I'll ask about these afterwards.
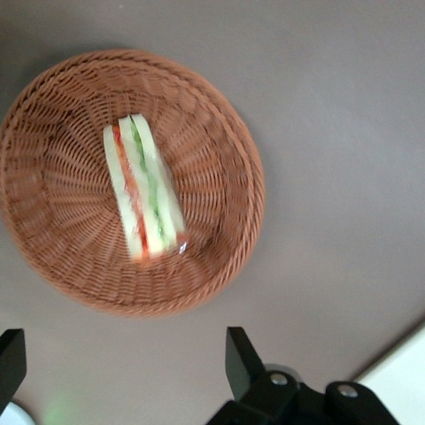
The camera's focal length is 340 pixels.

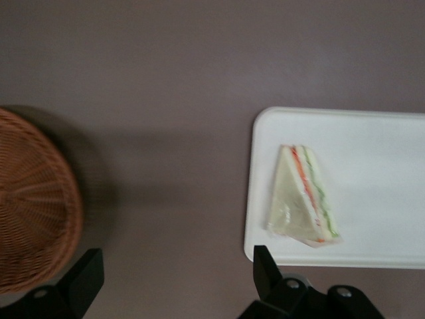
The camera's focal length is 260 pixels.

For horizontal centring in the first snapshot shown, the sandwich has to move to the right.
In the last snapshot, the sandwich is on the right.
